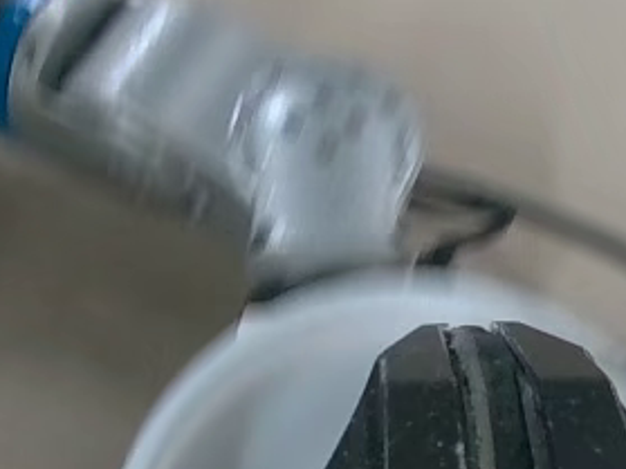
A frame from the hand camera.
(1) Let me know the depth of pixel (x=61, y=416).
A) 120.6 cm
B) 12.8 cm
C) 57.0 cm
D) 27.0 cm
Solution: D
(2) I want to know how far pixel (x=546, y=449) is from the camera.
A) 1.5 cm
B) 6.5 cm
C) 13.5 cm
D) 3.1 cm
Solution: B
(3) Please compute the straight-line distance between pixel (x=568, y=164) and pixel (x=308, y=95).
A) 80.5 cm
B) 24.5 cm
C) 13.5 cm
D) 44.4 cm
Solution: C
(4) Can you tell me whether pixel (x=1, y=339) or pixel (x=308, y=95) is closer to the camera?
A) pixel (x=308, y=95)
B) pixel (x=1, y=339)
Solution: A
